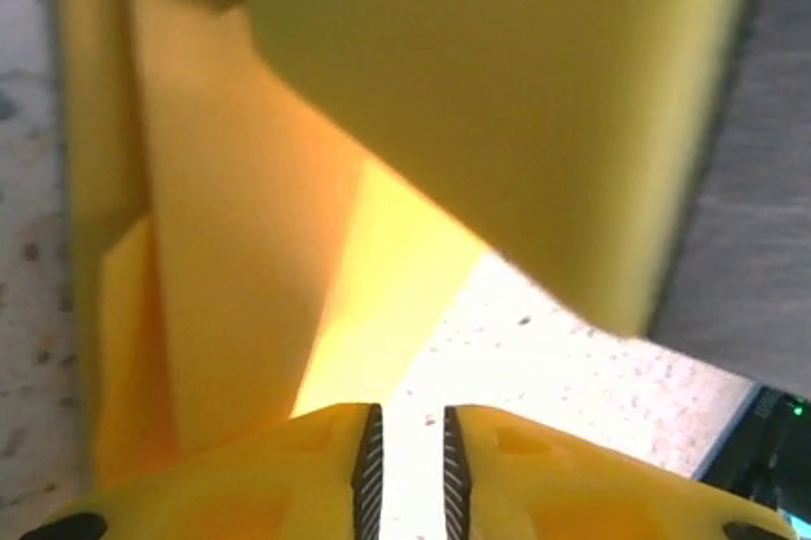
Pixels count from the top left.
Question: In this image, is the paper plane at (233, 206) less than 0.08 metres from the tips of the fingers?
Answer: yes

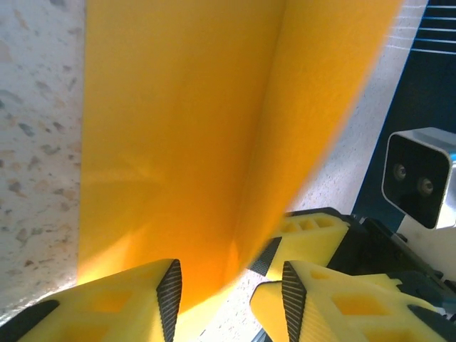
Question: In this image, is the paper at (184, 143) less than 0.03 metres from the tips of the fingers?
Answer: no

